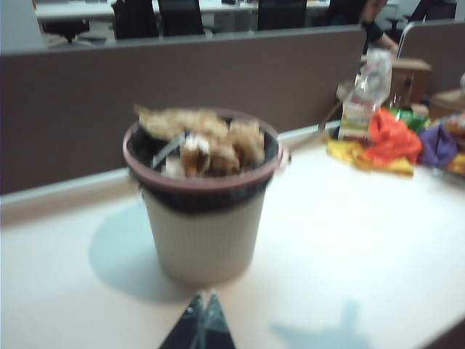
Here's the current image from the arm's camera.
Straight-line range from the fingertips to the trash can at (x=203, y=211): 365 millimetres.
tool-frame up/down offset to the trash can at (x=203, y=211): Down 186 millimetres.
